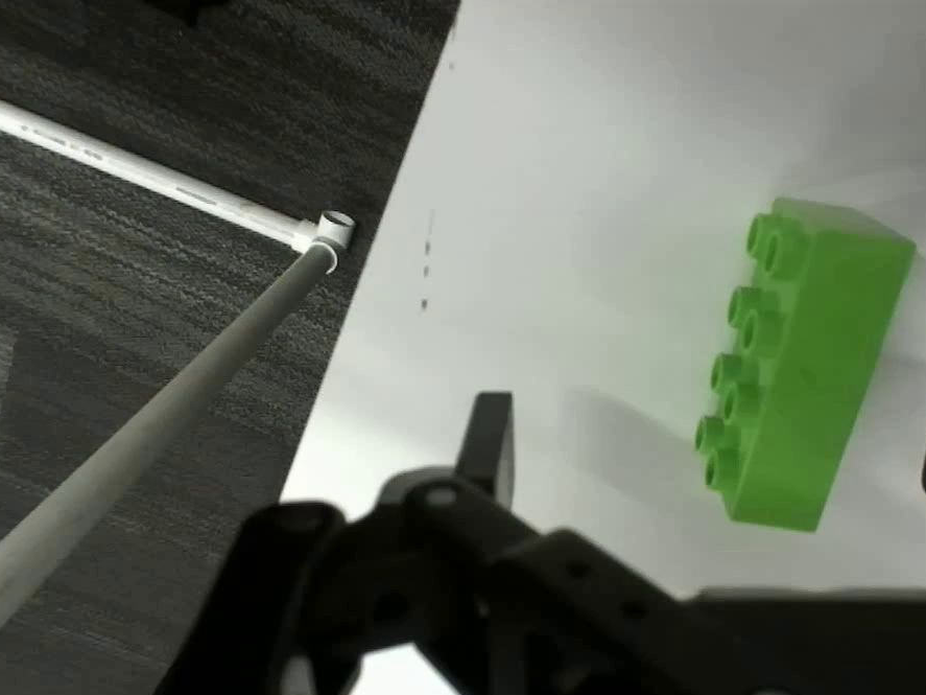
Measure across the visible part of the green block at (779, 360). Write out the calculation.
Real size ~ 3.0 cm
Edge pixels: (729, 343), (866, 391)
Size in pixels = sqrt((866 - 729)**2 + (391 - 343)**2) = 145 px
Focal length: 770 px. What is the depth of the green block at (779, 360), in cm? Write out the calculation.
Distance = focal length * real size / size in pixels = 770 * 3.0 / 145 = 15.9 cm
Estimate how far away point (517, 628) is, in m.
0.093
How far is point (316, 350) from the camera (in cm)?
98.9
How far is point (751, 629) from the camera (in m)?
0.085
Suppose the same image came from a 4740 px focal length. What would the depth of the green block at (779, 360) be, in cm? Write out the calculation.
Distance = focal length * real size / size in pixels = 4740 * 3.0 / 145 = 98.1 cm
